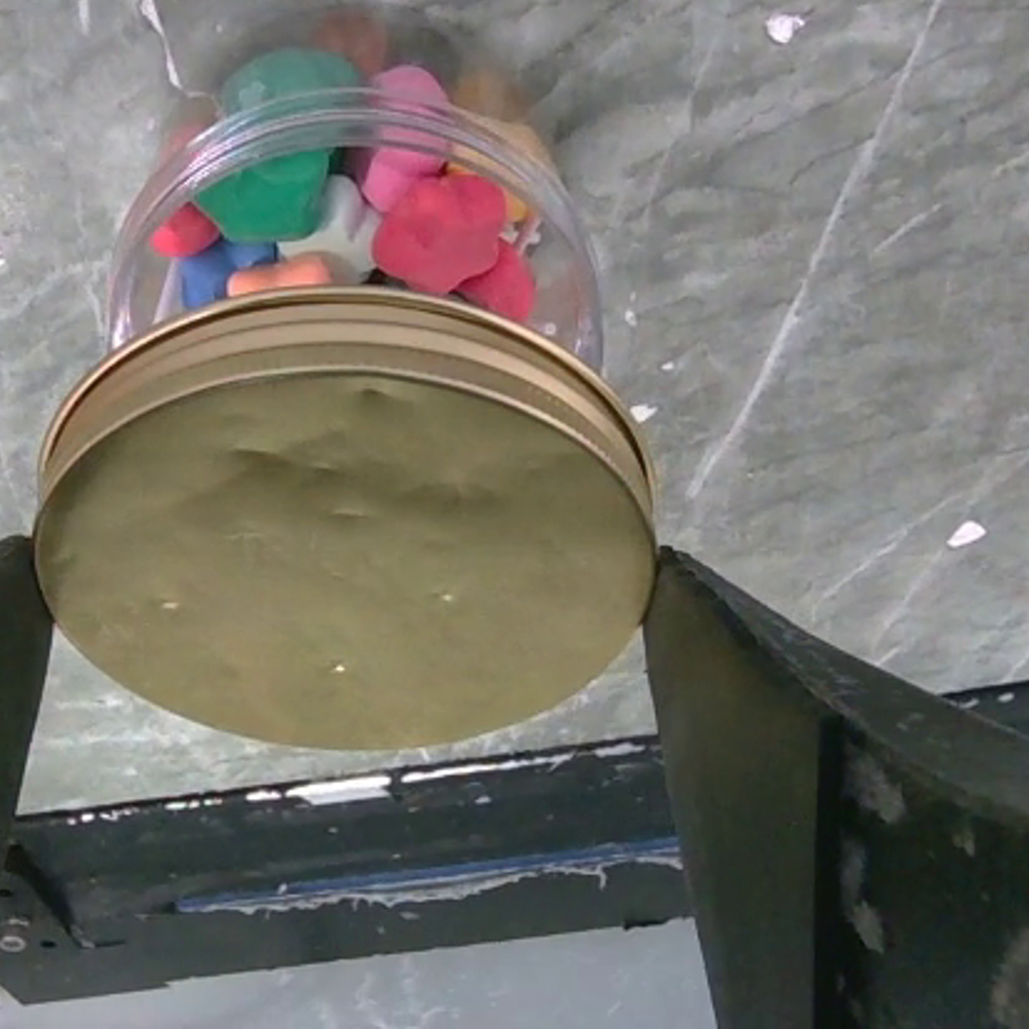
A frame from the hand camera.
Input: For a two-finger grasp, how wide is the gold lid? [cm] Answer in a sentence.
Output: The width of the gold lid is 7.5 centimeters.
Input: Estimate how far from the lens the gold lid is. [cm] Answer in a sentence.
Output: Along the camera's viewing axis, the gold lid is 13.4 centimeters out.
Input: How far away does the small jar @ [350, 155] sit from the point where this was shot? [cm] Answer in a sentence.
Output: Seen from the camera, the small jar @ [350, 155] lies at a depth of 18.5 centimeters.
